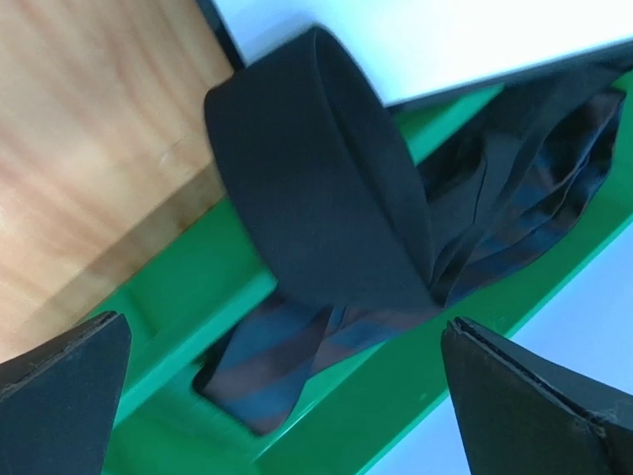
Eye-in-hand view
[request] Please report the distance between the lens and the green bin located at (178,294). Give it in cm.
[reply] 21.6
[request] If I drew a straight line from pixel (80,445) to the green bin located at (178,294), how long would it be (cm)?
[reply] 10.6
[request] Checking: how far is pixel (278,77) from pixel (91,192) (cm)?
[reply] 9.0
